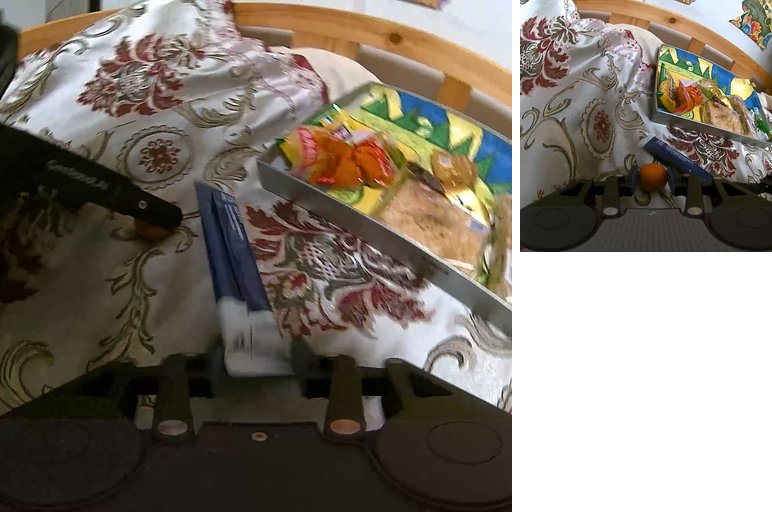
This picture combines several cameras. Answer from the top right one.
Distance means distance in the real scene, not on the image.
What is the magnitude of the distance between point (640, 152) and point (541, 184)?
13.2 centimetres

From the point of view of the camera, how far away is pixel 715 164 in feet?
0.688

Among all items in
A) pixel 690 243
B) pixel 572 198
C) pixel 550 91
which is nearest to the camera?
pixel 690 243

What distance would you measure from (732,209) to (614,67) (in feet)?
0.913

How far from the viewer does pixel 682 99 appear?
0.244 m

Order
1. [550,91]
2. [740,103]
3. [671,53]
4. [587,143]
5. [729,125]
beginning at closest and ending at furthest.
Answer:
[587,143] → [550,91] → [729,125] → [740,103] → [671,53]

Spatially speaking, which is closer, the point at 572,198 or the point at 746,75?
the point at 572,198

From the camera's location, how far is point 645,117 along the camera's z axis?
0.251 m

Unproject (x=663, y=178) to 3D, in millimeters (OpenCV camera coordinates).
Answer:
(17, 52, 137)

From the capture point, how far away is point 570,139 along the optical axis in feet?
0.387

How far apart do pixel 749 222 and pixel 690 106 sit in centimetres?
25.1

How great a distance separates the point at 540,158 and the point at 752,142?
388mm

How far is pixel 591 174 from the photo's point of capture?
4.89 inches

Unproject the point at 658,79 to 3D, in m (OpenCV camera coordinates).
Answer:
(0.023, -0.090, 0.270)

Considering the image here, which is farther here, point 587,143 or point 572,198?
point 587,143

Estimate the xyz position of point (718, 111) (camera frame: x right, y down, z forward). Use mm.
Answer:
(159, -34, 288)

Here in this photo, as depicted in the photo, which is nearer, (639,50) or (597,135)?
(597,135)

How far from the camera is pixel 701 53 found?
0.409m

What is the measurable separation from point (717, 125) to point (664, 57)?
0.231 meters

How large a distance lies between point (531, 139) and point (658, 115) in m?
0.187

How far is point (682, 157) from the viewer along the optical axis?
0.600 feet

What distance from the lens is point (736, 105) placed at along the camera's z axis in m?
0.323

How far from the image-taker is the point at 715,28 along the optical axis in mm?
389
